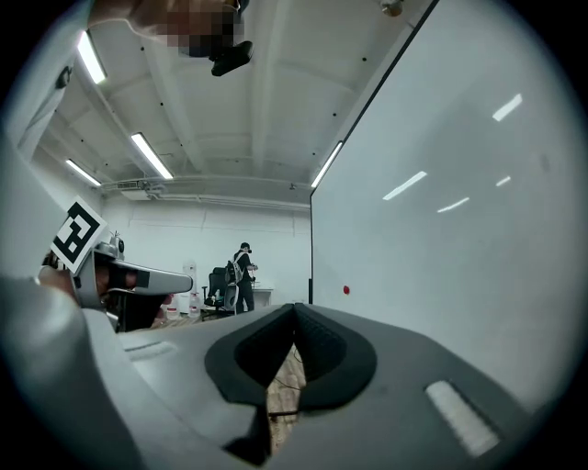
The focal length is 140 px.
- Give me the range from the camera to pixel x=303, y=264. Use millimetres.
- 3658 mm
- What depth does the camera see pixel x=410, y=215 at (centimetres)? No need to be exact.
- 24 cm
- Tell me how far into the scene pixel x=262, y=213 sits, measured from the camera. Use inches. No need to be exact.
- 149 in
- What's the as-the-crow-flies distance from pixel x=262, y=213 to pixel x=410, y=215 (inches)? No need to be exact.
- 147 in
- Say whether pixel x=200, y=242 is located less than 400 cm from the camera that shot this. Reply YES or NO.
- YES
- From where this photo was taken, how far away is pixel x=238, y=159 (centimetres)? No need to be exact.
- 319 cm
